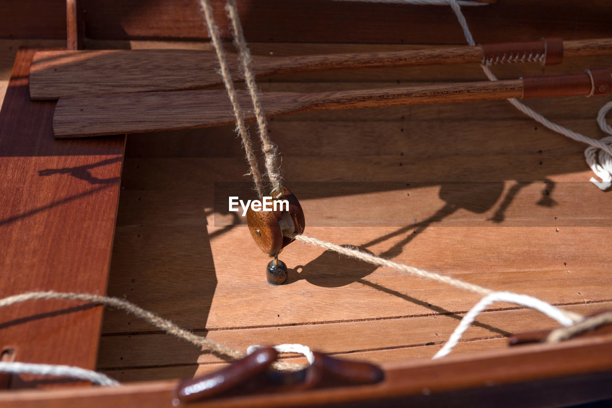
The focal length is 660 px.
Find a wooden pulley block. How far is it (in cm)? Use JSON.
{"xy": [277, 223], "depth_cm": 101.1}
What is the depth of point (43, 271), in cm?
96.8
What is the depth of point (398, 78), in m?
1.397
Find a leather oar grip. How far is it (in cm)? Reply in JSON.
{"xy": [524, 52], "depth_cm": 126.0}
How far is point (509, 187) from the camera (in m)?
1.321
